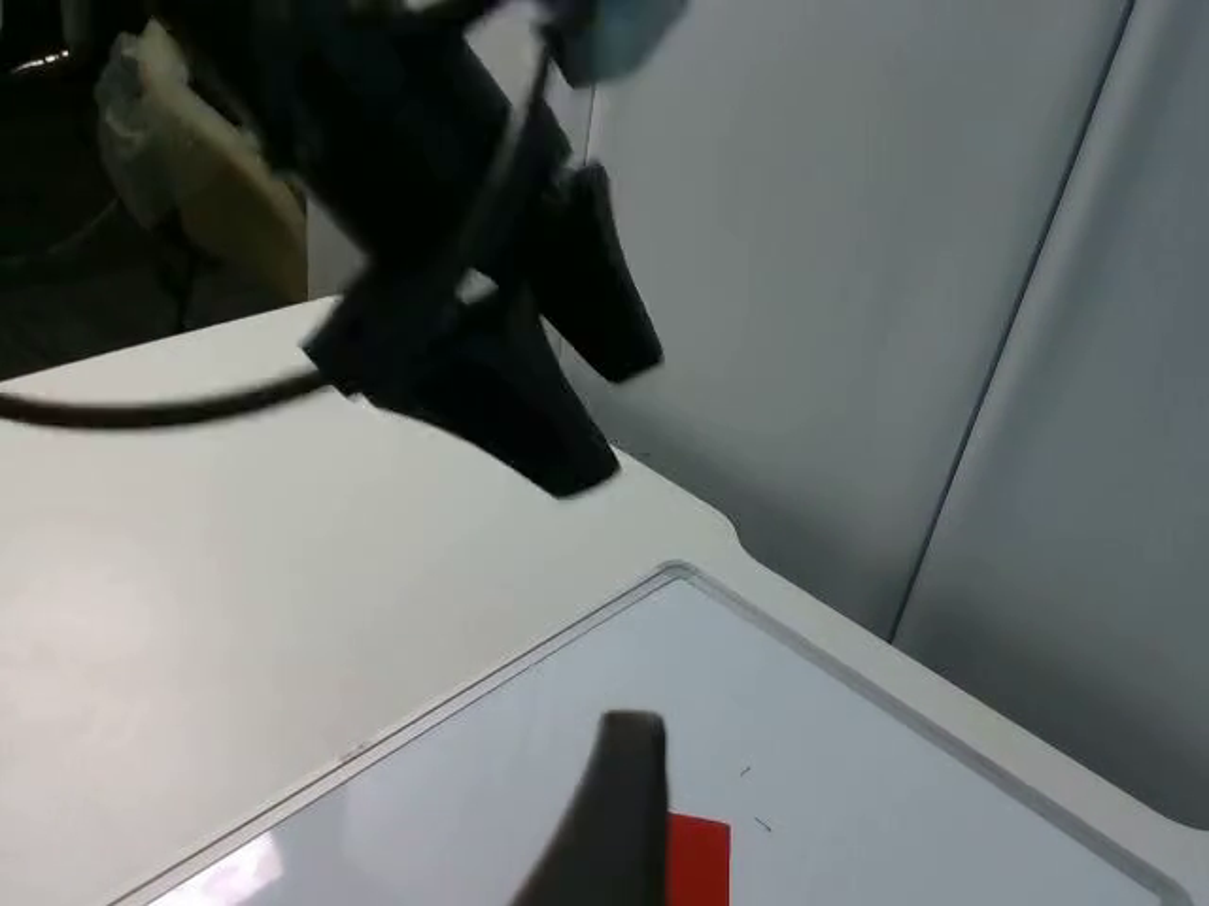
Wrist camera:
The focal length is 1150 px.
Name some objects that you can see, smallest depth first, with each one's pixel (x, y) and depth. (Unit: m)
red block: [698, 865], 0.501 m
white whiteboard: [826, 797], 0.680 m

